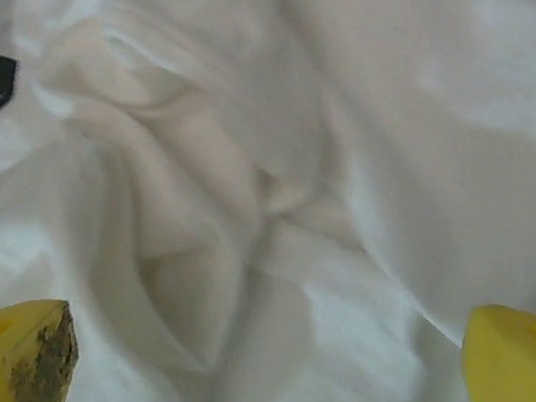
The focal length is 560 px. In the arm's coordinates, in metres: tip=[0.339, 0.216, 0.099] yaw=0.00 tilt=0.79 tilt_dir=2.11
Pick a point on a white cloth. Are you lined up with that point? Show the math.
White cloth: at (284, 147)
Spot straight below the gripper: (395, 290)
Gap right in the image ≈ -0.027 m
Gap up in the image ≈ 0.042 m
Image right, in the arm's axes = (cos(yaw), sin(yaw)) = (cos(0.00), sin(0.00)) = (1.000, 0.000)
Image up, in the arm's axes = (-sin(yaw), cos(yaw)) = (0.000, 1.000)
Move = gap right × image right + gap up × image up = -0.027 × (1.000, 0.000) + 0.042 × (0.000, 1.000) = (-0.027, 0.042) m
New position = tip + move = (0.339, 0.216) + (-0.027, 0.042) = (0.312, 0.258) m
Distance to move = √((-0.027)² + 0.042²) = 0.050 m
Lined up (within 0.02 m)? 0.050 ≥ 0.02, so no
